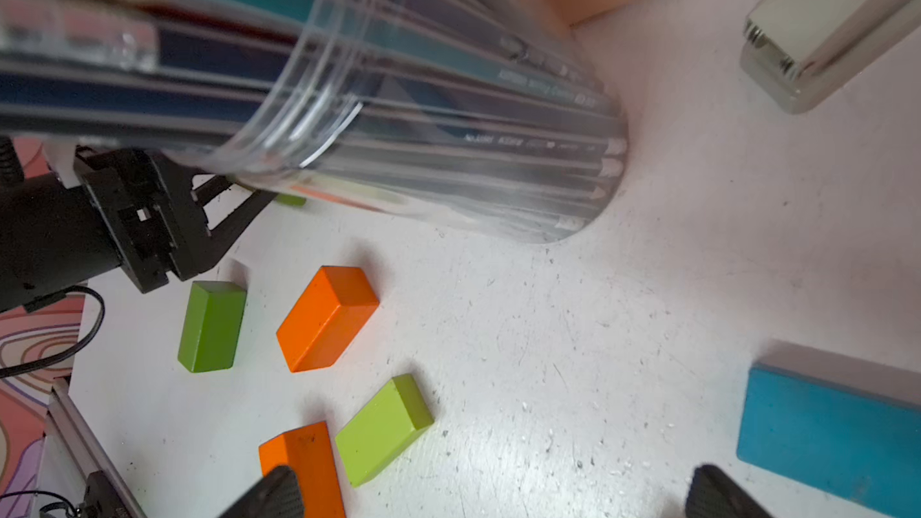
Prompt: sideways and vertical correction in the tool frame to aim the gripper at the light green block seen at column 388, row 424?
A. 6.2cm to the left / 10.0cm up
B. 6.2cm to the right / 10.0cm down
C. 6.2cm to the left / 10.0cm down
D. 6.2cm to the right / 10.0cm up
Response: C

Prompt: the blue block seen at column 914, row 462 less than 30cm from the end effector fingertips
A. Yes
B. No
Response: A

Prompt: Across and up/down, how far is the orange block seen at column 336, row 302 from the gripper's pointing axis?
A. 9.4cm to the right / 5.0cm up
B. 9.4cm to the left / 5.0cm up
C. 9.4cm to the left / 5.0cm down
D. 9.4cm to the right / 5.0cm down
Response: C

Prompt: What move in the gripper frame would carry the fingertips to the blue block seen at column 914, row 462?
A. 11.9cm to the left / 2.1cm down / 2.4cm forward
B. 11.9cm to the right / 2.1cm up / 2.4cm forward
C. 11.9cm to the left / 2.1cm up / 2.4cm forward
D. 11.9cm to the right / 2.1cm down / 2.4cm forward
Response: D

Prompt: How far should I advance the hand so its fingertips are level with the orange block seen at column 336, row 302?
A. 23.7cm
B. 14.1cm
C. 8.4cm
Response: B

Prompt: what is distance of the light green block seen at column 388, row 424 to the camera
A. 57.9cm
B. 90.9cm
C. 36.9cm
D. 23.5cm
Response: D

